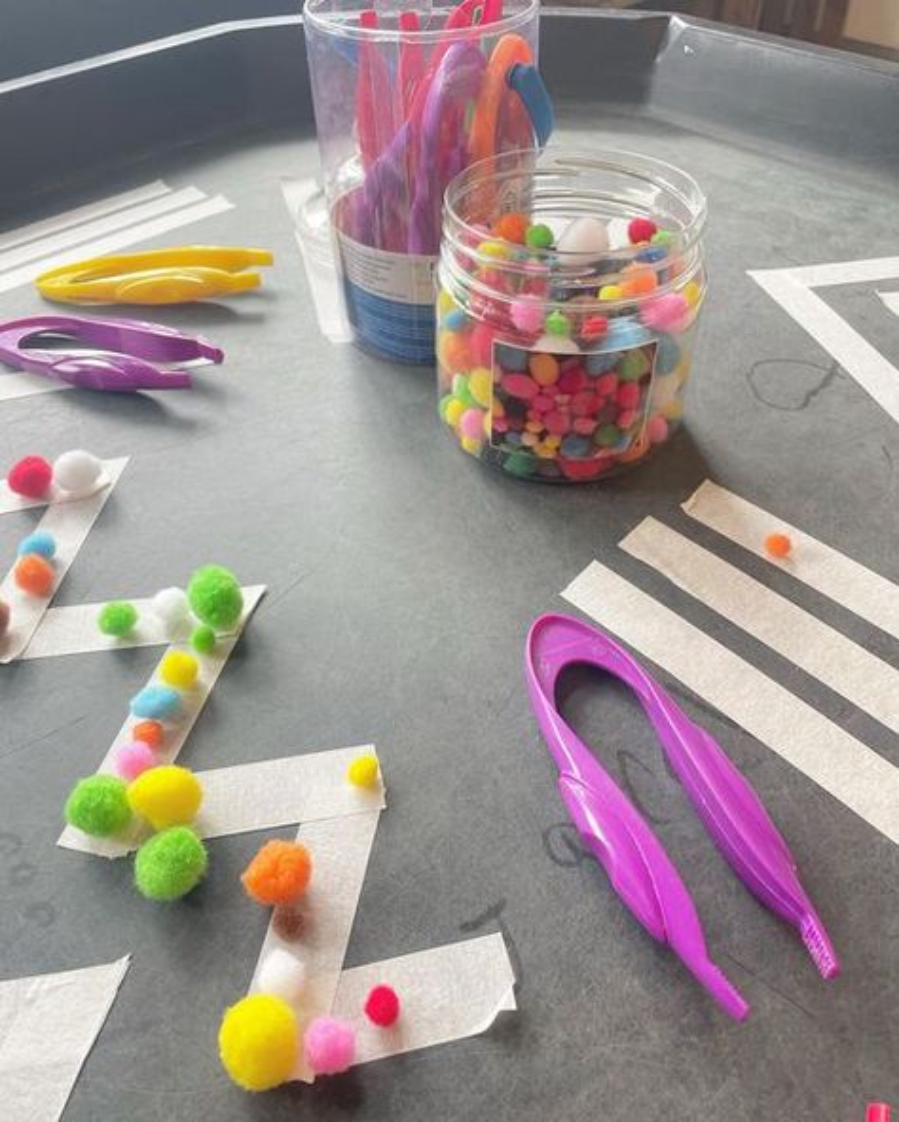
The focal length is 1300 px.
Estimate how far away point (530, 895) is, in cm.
36.9
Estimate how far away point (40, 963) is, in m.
0.358
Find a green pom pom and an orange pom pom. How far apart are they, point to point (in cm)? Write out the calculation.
Green pom pom: at (169, 865), depth ≈ 36.4 cm
Orange pom pom: at (277, 872), depth ≈ 36.6 cm
Offset across the image ≈ 3.0 cm
Depth offset = 36.6 − 36.4 = 0.2 cm
Straight-line distance = √(offset across the image² + depth offset²) = √(3.0² + 0.2²) = 3.0 cm
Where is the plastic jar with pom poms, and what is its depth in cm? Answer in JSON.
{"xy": [569, 311], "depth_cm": 46.3}
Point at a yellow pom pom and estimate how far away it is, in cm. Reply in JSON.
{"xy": [258, 1041], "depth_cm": 33.0}
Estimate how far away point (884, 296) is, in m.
0.598
